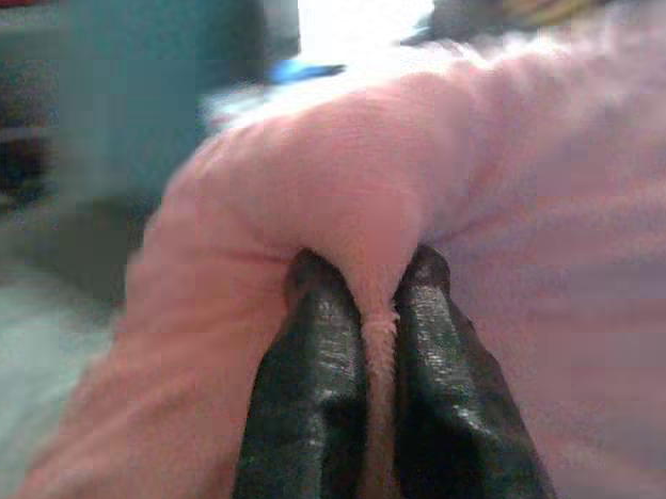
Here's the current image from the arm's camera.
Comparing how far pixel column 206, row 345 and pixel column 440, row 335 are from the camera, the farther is pixel column 206, row 345.
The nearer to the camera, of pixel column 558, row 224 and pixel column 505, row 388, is pixel column 505, row 388.
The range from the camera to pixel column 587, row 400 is 0.083 meters.
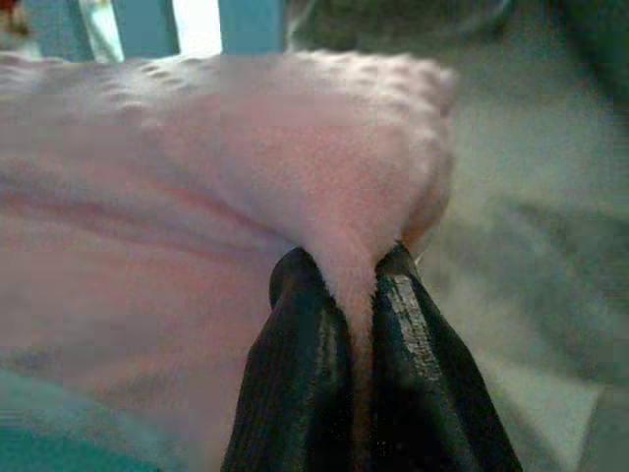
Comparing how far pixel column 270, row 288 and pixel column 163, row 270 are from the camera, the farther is pixel column 163, row 270.
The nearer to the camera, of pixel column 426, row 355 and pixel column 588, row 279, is pixel column 426, row 355.
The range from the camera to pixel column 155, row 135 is 0.118 meters.
